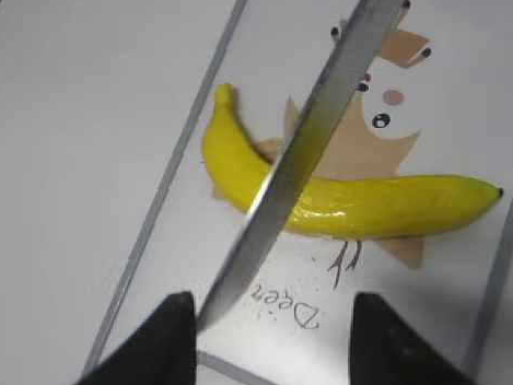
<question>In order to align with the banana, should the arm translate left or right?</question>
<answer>Right</answer>
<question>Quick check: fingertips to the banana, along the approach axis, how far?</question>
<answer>173 mm</answer>
